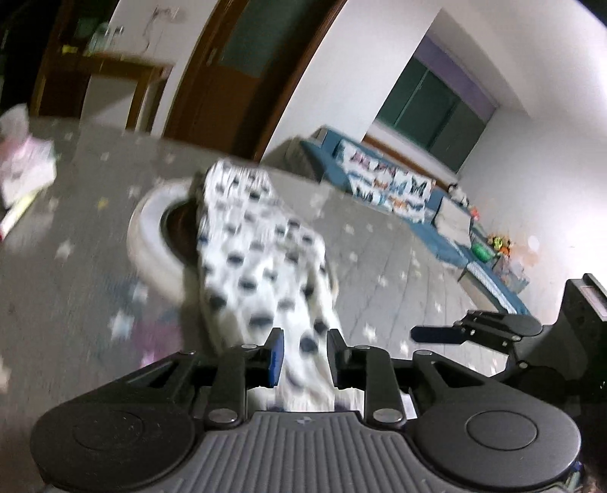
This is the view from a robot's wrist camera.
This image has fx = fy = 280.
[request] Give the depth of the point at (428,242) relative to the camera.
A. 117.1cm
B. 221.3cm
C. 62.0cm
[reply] B
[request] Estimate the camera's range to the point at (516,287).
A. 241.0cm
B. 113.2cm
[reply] A
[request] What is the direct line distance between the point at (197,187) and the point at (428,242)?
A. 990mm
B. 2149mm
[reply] B
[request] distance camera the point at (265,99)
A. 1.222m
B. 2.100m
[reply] B
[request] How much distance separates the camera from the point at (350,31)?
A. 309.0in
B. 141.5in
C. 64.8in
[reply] C
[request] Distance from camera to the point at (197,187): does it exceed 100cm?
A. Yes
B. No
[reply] B
